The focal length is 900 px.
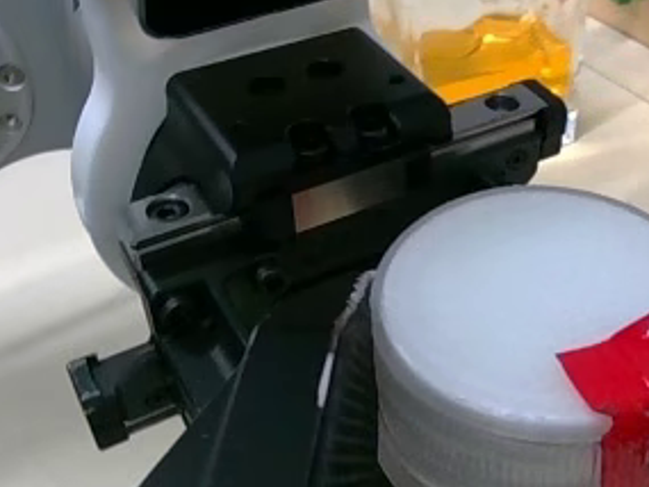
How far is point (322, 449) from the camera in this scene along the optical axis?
67mm

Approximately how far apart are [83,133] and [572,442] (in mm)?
107

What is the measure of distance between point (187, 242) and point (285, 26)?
4.0 centimetres

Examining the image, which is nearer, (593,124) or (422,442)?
(422,442)

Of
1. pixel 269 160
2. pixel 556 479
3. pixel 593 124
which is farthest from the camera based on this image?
pixel 593 124

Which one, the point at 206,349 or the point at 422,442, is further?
the point at 206,349

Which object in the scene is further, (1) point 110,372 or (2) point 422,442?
(1) point 110,372

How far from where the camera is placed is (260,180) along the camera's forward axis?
0.436 ft

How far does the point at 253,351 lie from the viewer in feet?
0.257

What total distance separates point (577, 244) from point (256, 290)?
5.8 centimetres

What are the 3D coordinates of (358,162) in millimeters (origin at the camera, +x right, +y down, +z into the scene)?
(5, -12, 138)

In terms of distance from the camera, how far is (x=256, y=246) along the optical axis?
0.140 meters

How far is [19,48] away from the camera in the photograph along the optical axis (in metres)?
0.208

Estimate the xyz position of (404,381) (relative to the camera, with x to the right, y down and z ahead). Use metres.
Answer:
(0.008, 0.013, 0.085)

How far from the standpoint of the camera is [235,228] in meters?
0.137

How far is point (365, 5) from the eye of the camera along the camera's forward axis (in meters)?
0.157

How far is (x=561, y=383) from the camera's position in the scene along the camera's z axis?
80 millimetres

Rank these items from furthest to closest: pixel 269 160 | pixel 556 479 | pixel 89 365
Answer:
1. pixel 89 365
2. pixel 269 160
3. pixel 556 479

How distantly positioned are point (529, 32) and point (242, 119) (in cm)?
28.0

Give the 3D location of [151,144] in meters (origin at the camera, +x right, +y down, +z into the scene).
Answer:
(-0.028, -0.017, 0.154)

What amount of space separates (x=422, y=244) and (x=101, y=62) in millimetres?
71

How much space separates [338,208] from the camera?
0.141 metres
